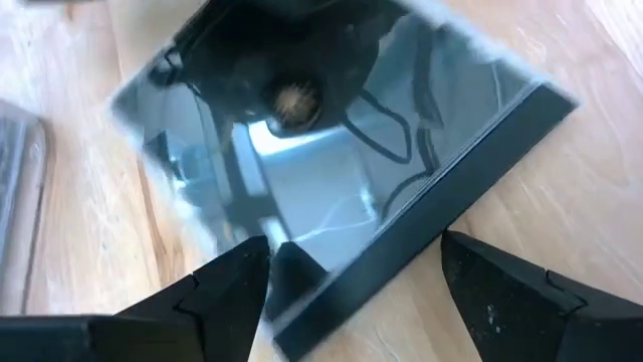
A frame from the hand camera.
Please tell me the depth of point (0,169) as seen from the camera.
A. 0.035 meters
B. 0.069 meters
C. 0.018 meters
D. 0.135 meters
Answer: D
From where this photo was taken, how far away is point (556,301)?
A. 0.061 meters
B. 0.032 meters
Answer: A
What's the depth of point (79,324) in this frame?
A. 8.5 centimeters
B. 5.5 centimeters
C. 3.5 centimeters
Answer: C
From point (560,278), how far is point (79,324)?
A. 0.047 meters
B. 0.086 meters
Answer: B
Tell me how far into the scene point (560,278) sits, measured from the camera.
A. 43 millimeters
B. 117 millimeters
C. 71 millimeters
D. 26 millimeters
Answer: C
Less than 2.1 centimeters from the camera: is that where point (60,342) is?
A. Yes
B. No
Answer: B
